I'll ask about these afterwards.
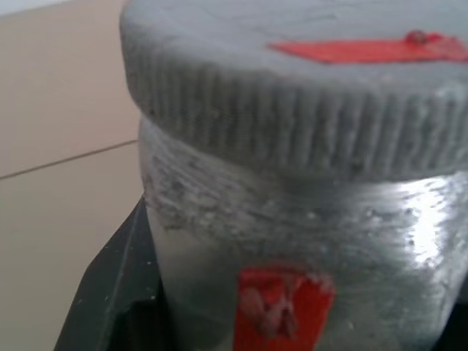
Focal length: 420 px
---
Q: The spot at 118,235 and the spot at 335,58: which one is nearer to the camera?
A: The spot at 335,58
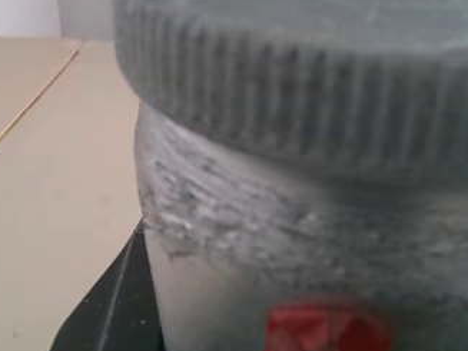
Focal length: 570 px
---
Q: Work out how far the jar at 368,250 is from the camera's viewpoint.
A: Around 55mm
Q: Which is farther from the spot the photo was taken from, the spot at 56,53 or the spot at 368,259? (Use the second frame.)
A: The spot at 56,53
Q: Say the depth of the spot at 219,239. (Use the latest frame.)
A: Around 57mm
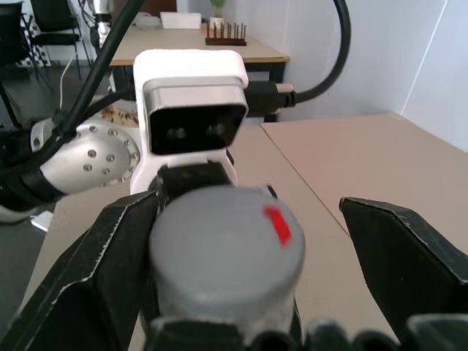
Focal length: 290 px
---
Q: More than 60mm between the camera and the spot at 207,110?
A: Yes
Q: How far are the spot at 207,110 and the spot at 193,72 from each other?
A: Around 16mm
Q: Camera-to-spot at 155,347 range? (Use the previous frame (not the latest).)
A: Around 63mm
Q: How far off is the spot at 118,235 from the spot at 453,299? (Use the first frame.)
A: Around 54mm
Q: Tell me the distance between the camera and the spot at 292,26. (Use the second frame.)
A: Around 49mm
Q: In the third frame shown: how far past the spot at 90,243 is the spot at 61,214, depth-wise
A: Around 328mm
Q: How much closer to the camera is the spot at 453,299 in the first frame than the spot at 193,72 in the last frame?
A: 52mm
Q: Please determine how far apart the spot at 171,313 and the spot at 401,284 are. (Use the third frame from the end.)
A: Around 33mm
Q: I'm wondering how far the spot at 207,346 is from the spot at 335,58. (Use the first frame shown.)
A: Around 43mm
